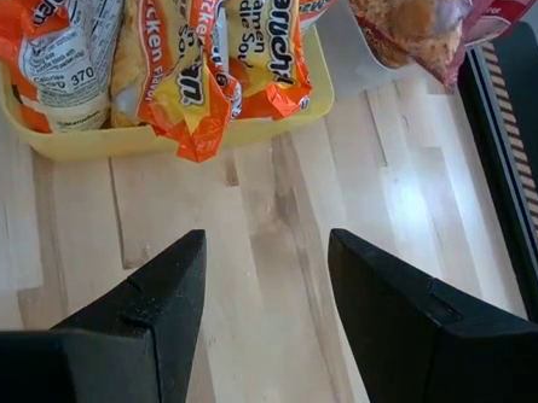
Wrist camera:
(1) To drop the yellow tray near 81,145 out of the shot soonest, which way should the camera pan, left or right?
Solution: Right
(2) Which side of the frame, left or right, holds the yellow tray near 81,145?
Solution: Left
